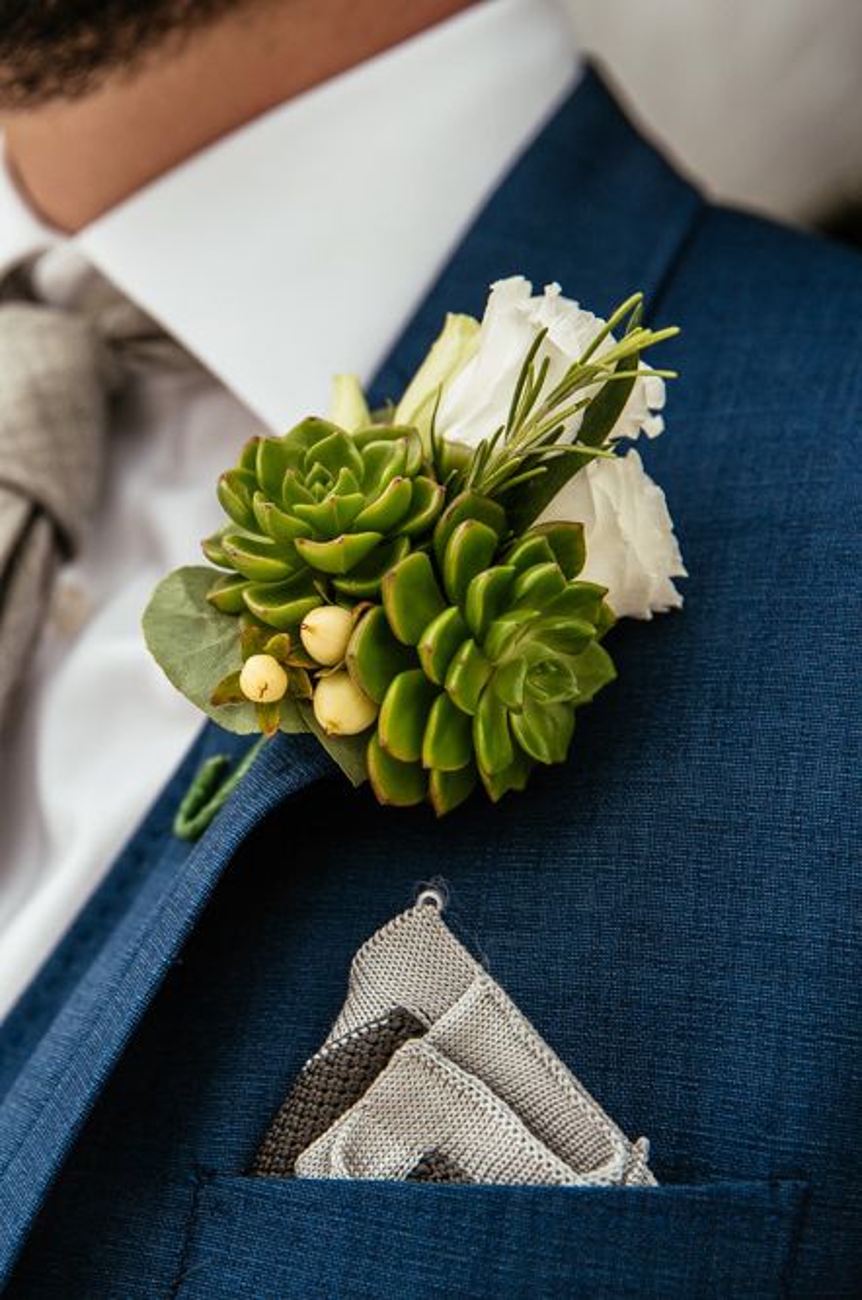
The eucalyptus leaf at (217, 657) and the gray pocket square at (439, 1080) sit about 8 cm from each other.
Seen from the camera, the white rose at (508, 355) lies at a depth of 30 cm.
The rosemary sprig at (560, 406) is at a depth of 30 cm.
From the rosemary sprig at (560, 406) to the succulent at (480, 657) it is 4 cm.
The succulent at (480, 657) lies at roughly 29 cm from the camera.
Judging by eye, the gray pocket square at (439, 1080) is 30 cm from the camera.
Checking the surface at (773, 529) against the surface at (519, 735), the one with less depth is the surface at (519, 735).
The distance from the camera to the eucalyptus leaf at (217, 657) is 30 cm.
